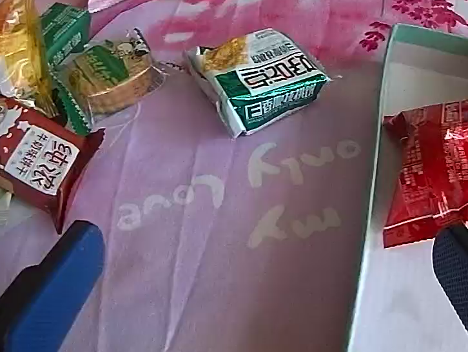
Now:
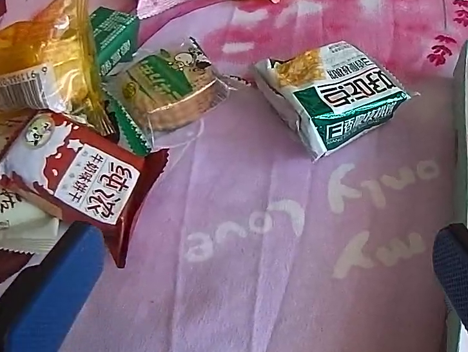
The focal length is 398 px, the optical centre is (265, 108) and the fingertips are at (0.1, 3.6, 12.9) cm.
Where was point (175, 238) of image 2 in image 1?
[108, 208]
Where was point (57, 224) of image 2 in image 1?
[9, 198]
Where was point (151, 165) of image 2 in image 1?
[91, 143]
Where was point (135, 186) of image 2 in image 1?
[74, 162]
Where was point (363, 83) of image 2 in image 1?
[284, 67]
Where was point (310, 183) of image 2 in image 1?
[232, 160]
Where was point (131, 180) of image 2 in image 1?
[71, 156]
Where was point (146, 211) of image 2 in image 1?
[84, 184]
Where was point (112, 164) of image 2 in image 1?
[55, 142]
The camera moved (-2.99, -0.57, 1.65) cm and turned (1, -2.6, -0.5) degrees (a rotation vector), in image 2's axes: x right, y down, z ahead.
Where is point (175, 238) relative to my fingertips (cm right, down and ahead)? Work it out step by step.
Same point in image 1: (108, 208)
Lens distortion: too large to triangulate
Depth by eye ≈ 17.0 cm
Right of the camera ≈ -4.1 cm
Down from the camera ≈ 5.9 cm
Offset = (right, down, depth) - fingertips = (-4.1, 5.9, 17.0) - (0.1, 3.6, 12.9) = (-4.2, 2.3, 4.1) cm
Between the fingers? no
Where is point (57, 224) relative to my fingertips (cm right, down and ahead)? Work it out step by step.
Same point in image 1: (9, 198)
Lens distortion: too large to triangulate
Depth by eye ≈ 16.7 cm
Right of the camera ≈ -10.0 cm
Down from the camera ≈ 5.6 cm
Offset = (right, down, depth) - fingertips = (-10.0, 5.6, 16.7) - (0.1, 3.6, 12.9) = (-10.1, 2.0, 3.8) cm
Between the fingers? no
